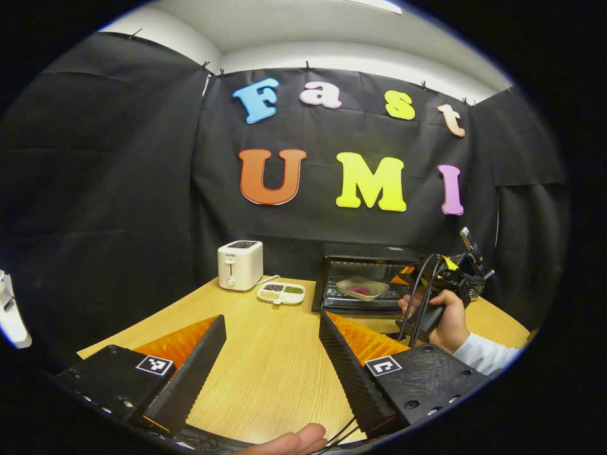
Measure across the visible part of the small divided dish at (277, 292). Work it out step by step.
Actual size ≈ 14.8 cm
Edges: (257, 291), (304, 295)
Size in the image = sqrt((304 - 257)^2 + (295 - 291)^2) = 47 px
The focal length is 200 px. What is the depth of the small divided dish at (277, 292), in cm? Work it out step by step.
Distance from the camera = focal length * actual size / size in the image = 200 * 14.8 / 47 = 63.0 cm
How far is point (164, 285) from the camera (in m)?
0.761
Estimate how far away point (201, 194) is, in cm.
88.6
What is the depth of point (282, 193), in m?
0.870
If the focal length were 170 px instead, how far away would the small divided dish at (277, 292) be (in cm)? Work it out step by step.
Distance from the camera = focal length * actual size / size in the image = 170 * 14.8 / 47 = 53.5 cm
